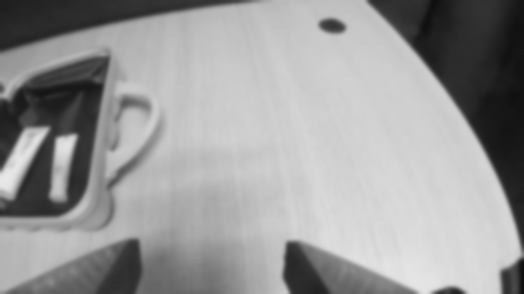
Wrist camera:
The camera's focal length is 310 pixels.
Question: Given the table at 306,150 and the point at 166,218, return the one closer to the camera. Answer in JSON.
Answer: {"answer": "point at 166,218"}

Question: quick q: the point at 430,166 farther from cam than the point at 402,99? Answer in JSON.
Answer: {"answer": false}

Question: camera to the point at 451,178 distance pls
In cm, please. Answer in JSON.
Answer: {"answer_cm": 36.0}

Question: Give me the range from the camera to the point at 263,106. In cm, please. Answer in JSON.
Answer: {"answer_cm": 43.7}

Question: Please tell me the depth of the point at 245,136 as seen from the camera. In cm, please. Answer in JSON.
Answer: {"answer_cm": 40.7}

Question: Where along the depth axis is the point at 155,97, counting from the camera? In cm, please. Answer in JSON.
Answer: {"answer_cm": 38.2}

